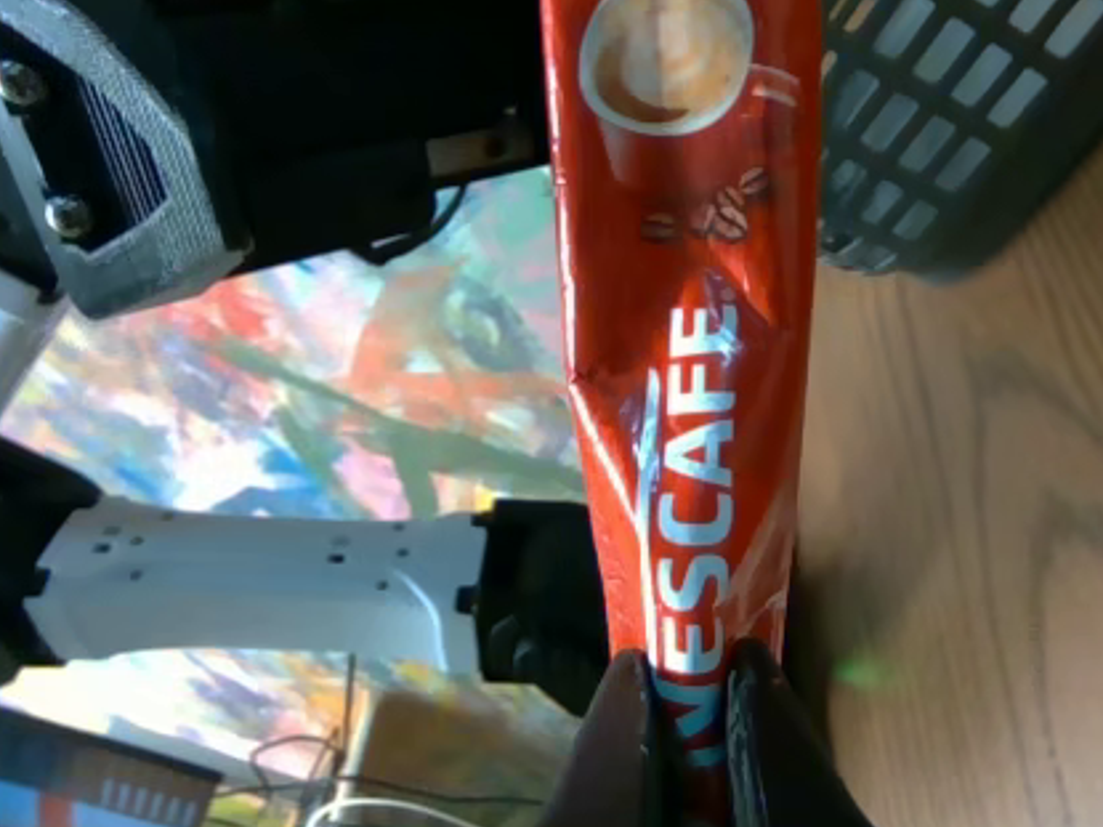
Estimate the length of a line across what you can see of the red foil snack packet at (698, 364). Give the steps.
Actual size ≈ 2.3 cm
Opposite edges: (570, 373), (806, 357)
Size in the image = √((806 − 570)² + (373 − 357)²) = 237 px
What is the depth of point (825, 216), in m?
0.414
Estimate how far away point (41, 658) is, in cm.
38.0
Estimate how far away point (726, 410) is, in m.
0.082
